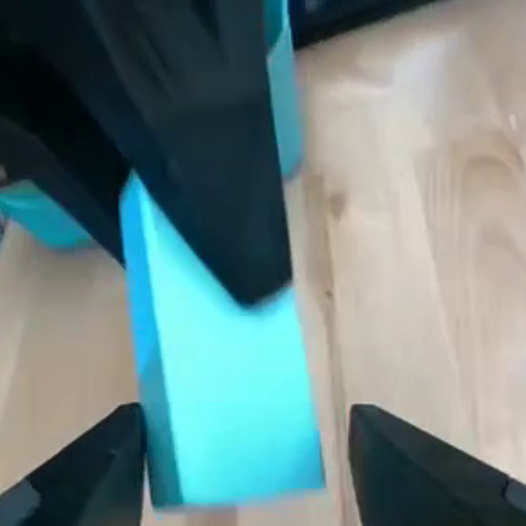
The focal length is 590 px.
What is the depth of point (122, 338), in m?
0.31
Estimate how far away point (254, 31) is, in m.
0.10
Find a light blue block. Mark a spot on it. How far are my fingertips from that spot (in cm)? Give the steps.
Where the fingertips would meet: at (249, 424), depth ≈ 10.9 cm
Light blue block: at (219, 350), depth ≈ 9.8 cm
Ahead = object depth - fingertip depth = 9.8 - 10.9 = -1.1 cm
Right of the fingertips ≈ -0.6 cm
Down from the fingertips ≈ -1.4 cm
Total distance = √(ahead² + right² + down²) = √((-1.1)² + (-0.6)² + (-1.4)²) = 1.9 cm
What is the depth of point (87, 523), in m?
0.07
